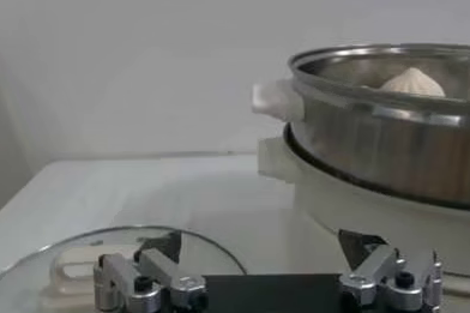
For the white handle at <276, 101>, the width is 1.7 in.
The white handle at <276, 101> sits 13.5 in from the camera.
